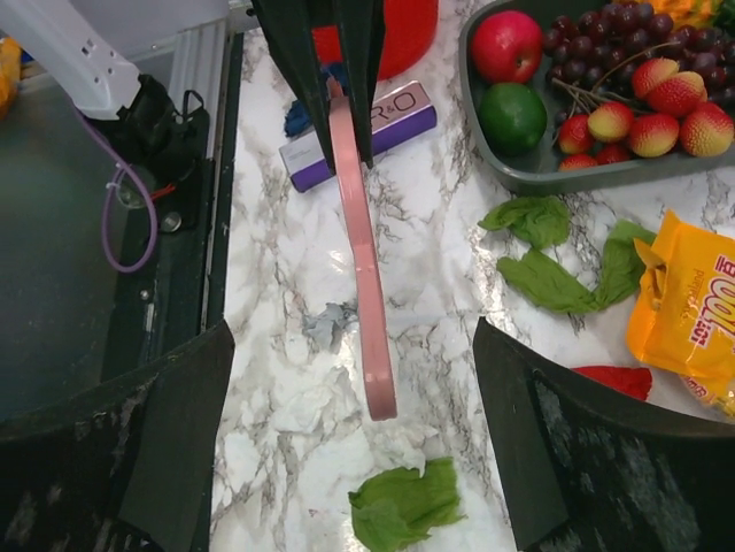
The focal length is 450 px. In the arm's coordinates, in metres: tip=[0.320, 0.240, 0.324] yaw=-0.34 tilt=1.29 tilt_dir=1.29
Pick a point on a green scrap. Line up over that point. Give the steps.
Green scrap: at (396, 505)
Spot straight below the gripper: (355, 341)
Gap right in the image ≈ -0.039 m, ignoring height (the point only appears right of the landing spot because of the viewpoint)
Gap up in the image ≈ -0.068 m
Image right, in the arm's axes = (cos(yaw), sin(yaw)) = (cos(-0.34), sin(-0.34)) = (0.943, -0.333)
Image up, in the arm's axes = (-sin(yaw), cos(yaw)) = (0.333, 0.943)
Move = gap right × image right + gap up × image up = -0.039 × (0.943, -0.333) + (-0.068) × (0.333, 0.943) = (-0.059, -0.051) m
Goal = tip + move = (0.320, 0.240) + (-0.059, -0.051) = (0.261, 0.189) m
Distance to move = √((-0.059)² + (-0.051)²) = 0.078 m
Lined up before the move (within 0.02 m)? 0.078 ≥ 0.02, so no
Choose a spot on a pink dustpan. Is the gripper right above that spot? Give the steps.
Pink dustpan: at (371, 311)
Spot straight below the gripper: (355, 341)
Gap right in the image ≈ 0.004 m
Gap up in the image ≈ 0.012 m
Image right, in the arm's axes = (cos(yaw), sin(yaw)) = (cos(-0.34), sin(-0.34)) = (0.943, -0.333)
Image up, in the arm's axes = (-sin(yaw), cos(yaw)) = (0.333, 0.943)
Move = gap right × image right + gap up × image up = 0.004 × (0.943, -0.333) + 0.012 × (0.333, 0.943) = (0.008, 0.010) m
Goal = tip + move = (0.320, 0.240) + (0.008, 0.010) = (0.328, 0.250) m
Distance to move = √(0.008² + 0.010²) = 0.013 m
Lined up (within 0.02 m)? 0.013 < 0.02, so yes
